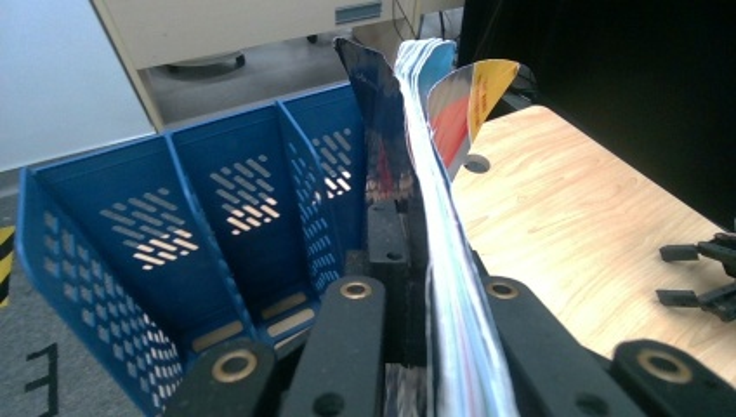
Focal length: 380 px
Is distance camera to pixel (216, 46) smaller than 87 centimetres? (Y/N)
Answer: N
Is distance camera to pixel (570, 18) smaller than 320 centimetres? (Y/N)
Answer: Y
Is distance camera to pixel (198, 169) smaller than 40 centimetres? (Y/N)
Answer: Y
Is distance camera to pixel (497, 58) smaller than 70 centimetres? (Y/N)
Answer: N
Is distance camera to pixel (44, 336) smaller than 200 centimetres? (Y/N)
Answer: Y
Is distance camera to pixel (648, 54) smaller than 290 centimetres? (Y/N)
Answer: Y
